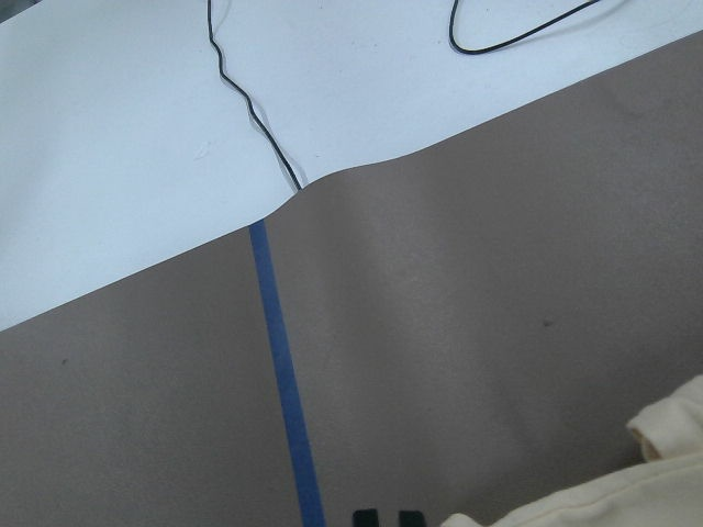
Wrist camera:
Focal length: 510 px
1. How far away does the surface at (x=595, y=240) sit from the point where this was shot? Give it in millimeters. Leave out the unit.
226
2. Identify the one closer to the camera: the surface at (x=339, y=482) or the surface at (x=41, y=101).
surface at (x=339, y=482)
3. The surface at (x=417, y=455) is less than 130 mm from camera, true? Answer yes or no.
no
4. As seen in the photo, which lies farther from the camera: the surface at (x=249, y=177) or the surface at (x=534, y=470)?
surface at (x=249, y=177)
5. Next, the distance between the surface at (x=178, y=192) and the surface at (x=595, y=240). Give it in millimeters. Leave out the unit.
383
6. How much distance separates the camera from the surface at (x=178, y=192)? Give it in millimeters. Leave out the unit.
488
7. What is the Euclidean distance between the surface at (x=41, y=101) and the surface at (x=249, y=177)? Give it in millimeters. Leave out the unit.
384
